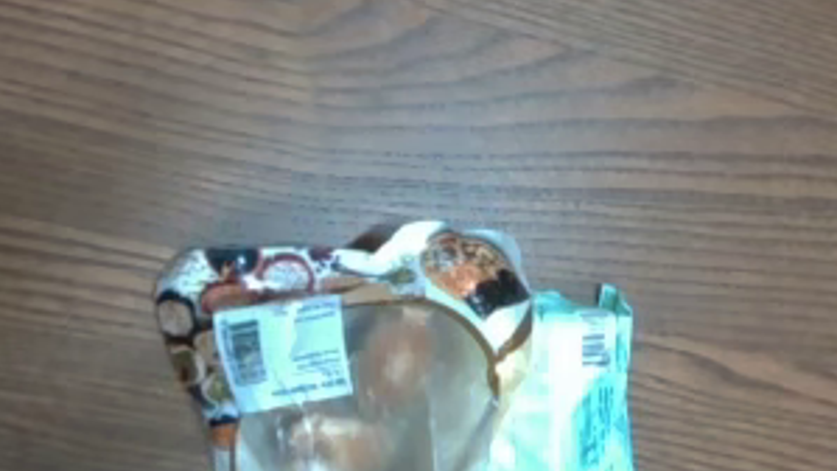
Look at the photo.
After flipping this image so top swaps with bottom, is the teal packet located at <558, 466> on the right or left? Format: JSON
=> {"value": "right"}
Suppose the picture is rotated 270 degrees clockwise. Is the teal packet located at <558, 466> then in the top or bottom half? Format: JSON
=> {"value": "top"}
